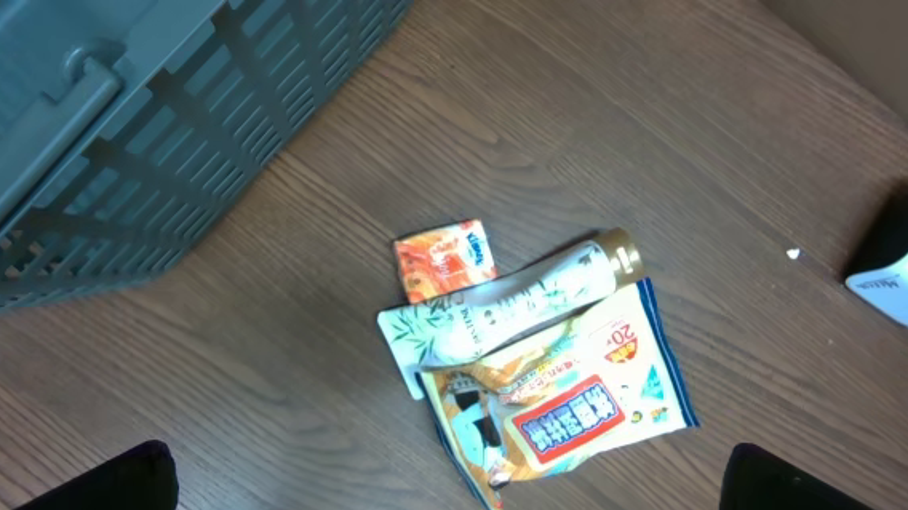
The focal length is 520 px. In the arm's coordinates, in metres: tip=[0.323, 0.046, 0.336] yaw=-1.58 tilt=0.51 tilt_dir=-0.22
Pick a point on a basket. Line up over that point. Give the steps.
Basket: pixel (90, 173)
Going straight down, the gripper lands at: (393, 345)
Error right in the image ≈ -0.132 m
Error up in the image ≈ 0.085 m
Image right, in the arm's axes = (cos(yaw), sin(yaw)) = (cos(-1.58), sin(-1.58)) = (-0.009, -1.000)
Image up, in the arm's axes = (-sin(yaw), cos(yaw)) = (1.000, -0.009)
Move = error right · image right + error up · image up = -0.132 · (-0.009, -1.000) + 0.085 · (1.000, -0.009) = (0.086, 0.131) m
Goal = tip + move = (0.323, 0.046) + (0.086, 0.131) = (0.409, 0.177) m
Distance to move = √(0.086² + 0.131²) = 0.157 m
Lined up already (within 0.02 m)? 0.157 ≥ 0.02, so no
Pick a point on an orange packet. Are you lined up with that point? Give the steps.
Orange packet: pixel (445, 256)
Going straight down, the gripper lands at: (393, 345)
Error right in the image ≈ 0.039 m
Error up in the image ≈ 0.072 m
Image right, in the arm's axes = (cos(yaw), sin(yaw)) = (cos(-1.58), sin(-1.58)) = (-0.009, -1.000)
Image up, in the arm's axes = (-sin(yaw), cos(yaw)) = (1.000, -0.009)
Move = error right · image right + error up · image up = 0.039 · (-0.009, -1.000) + 0.072 · (1.000, -0.009) = (0.072, -0.040) m
Goal = tip + move = (0.323, 0.046) + (0.072, -0.040) = (0.395, 0.006) m
Distance to move = √(0.072² + (-0.040)²) = 0.082 m
Lined up (within 0.02 m)? 0.082 ≥ 0.02, so no
